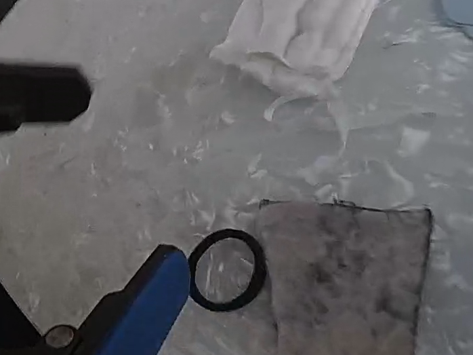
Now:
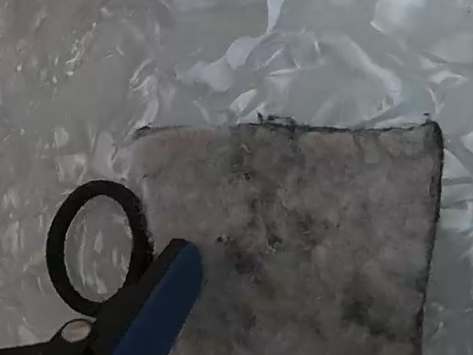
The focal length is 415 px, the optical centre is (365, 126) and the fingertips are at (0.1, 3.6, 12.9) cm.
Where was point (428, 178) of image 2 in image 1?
[423, 236]
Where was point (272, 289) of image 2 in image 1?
[338, 291]
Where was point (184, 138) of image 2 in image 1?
[292, 207]
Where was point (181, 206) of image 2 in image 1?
[288, 245]
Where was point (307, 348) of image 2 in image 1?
[355, 324]
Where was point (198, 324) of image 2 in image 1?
[292, 312]
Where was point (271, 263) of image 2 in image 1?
[339, 277]
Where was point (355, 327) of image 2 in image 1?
[383, 313]
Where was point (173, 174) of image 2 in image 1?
[283, 227]
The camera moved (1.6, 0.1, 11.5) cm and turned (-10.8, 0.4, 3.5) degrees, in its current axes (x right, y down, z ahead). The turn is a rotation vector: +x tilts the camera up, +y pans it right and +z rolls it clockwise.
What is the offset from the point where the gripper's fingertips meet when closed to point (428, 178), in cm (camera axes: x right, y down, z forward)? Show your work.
Same point in image 1: (423, 236)
Lens distortion: too large to triangulate
Depth by eye ≈ 12.4 cm
Right of the camera = (x − centre x) × depth ÷ focal length = (428 − 365) × 12.4 ÷ 415 = 1.9 cm
Down from the camera = (y − centre y) × depth ÷ focal length = (178 − 126) × 12.4 ÷ 415 = 1.6 cm
From the fingertips = (right, down, depth) − fingertips = (1.9, 1.6, 12.4) − (0.1, 3.6, 12.9) = (1.8, -2.0, -0.5) cm
Is that point where the fingertips would close? no
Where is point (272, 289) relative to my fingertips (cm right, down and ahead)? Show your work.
Same point in image 1: (338, 291)
Lens distortion: large, but it has little effect on this depth
Corrected for the turn = (338, 291) rotated by (10.8, -0.4, -3.5) degrees = (344, 207)
Parallax in y = 207 − 289 = -82 px
Pixels from centre = 207 − 126 = 81 px
Depth = (focal length × move down − pixels from centre × move ahead) ÷ parallax = (415 × 0.1 − 81 × 11.5) ÷ (-82) = (41.5 − 931.5) ÷ (-82) = -890 ÷ (-82) = 10.9 cm
Right of the camera ≈ -2.6 cm
Down from the camera ≈ 4.6 cm
From the fingertips = (right, down, depth) − fingertips = (-2.6, 4.6, 10.9) − (0.1, 3.6, 12.9) = (-2.7, 1.0, -2.0) cm
Is that point where the fingertips would close? maybe
